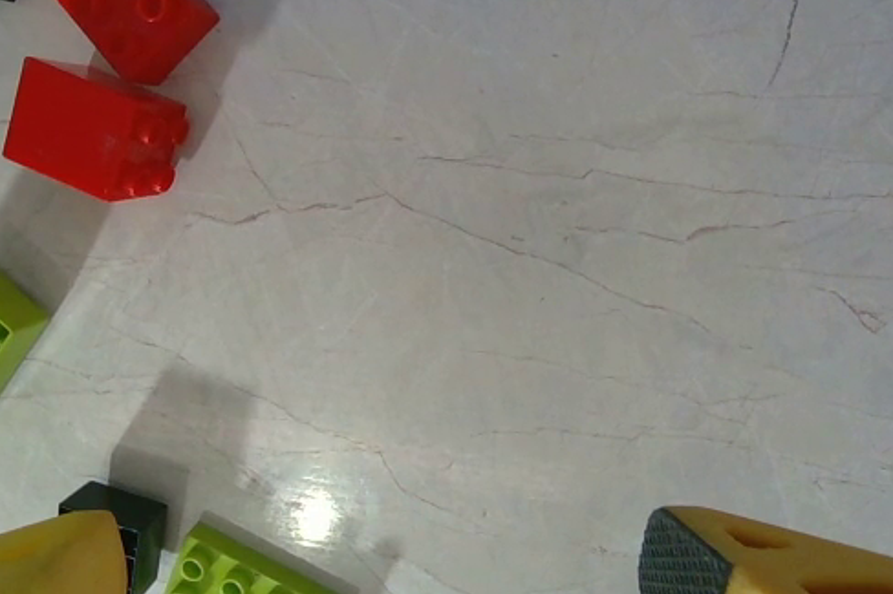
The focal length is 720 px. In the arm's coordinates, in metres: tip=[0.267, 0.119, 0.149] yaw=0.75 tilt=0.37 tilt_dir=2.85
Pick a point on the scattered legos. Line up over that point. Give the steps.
Scattered legos: at (97, 132)
Going straight down, the gripper lands at: (464, 326)
Gap right in the picture ≈ -0.104 m
Gap up in the picture ≈ 0.061 m
Picture right, in the arm's axes = (cos(yaw), sin(yaw)) = (cos(0.75), sin(0.75)) = (0.732, 0.682)
Picture up, in the arm's axes = (-sin(yaw), cos(yaw)) = (-0.682, 0.732)
Move = gap right × picture right + gap up × picture up = -0.104 × (0.732, 0.682) + 0.061 × (-0.682, 0.732) = (-0.118, -0.026) m
Goal = tip + move = (0.267, 0.119) + (-0.118, -0.026) = (0.149, 0.093) m
Distance to move = √((-0.118)² + (-0.026)²) = 0.121 m
Lined up before the move (within 0.02 m)? 0.121 ≥ 0.02, so no
